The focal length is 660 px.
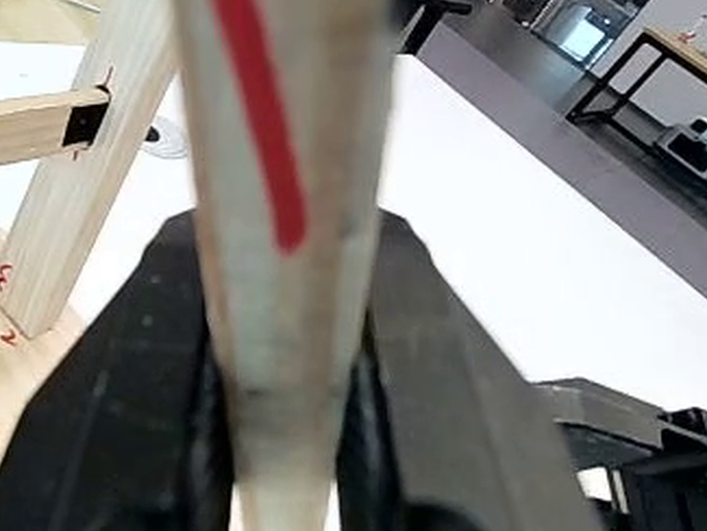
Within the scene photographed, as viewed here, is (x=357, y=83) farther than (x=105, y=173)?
No

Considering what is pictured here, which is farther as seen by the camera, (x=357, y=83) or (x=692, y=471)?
(x=692, y=471)

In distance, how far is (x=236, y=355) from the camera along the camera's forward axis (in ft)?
0.200

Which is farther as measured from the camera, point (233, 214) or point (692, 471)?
point (692, 471)

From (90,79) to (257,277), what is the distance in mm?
244

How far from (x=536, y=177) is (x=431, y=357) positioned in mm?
930

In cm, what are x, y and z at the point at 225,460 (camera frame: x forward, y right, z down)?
(7.0, -1.4, 2.0)

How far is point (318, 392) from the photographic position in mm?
65

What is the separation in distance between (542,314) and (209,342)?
0.622 metres

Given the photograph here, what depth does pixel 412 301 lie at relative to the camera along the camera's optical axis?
0.070m

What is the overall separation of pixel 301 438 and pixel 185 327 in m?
0.017

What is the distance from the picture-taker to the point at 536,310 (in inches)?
25.92

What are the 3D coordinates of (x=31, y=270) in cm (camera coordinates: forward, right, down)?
(28.7, -14.5, 0.3)

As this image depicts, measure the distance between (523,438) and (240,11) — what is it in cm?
4.3

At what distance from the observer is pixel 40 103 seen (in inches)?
9.13

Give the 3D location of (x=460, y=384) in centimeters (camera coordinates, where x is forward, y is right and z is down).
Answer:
(6.3, 1.0, 1.1)

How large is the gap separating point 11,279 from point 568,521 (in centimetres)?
29.2

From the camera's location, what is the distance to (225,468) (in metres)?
0.070

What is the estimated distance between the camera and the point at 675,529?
0.181 metres

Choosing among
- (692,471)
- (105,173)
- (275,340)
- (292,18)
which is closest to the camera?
(292,18)

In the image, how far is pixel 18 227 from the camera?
0.285 m

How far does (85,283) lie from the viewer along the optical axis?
36.7cm

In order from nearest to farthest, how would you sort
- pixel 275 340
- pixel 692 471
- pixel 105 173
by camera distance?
pixel 275 340 → pixel 692 471 → pixel 105 173
